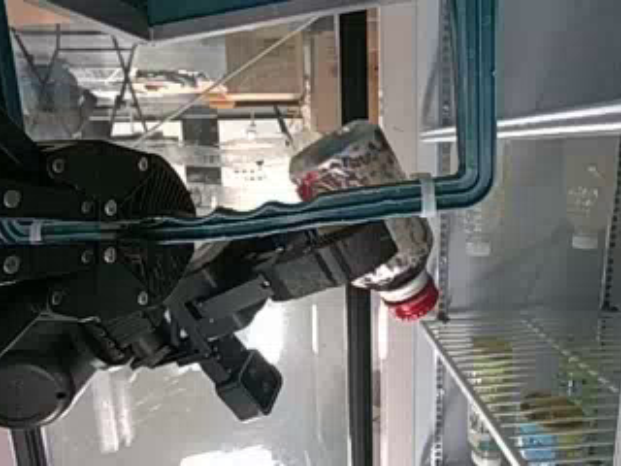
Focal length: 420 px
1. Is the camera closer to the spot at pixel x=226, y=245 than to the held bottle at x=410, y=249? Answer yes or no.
no
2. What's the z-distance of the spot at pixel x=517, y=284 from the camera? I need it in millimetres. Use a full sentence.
In this image, the depth of the spot at pixel x=517, y=284 is roughly 666 millimetres.
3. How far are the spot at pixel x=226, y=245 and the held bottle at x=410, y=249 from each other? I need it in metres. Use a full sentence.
The spot at pixel x=226, y=245 and the held bottle at x=410, y=249 are 0.133 metres apart.
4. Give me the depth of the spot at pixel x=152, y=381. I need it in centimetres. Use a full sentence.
From the viewpoint of this photo, the spot at pixel x=152, y=381 is 70.0 centimetres away.
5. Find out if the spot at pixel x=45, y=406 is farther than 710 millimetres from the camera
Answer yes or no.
no
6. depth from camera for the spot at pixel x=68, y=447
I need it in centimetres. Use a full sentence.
Along the camera's viewing axis, the spot at pixel x=68, y=447 is 70.9 centimetres out.
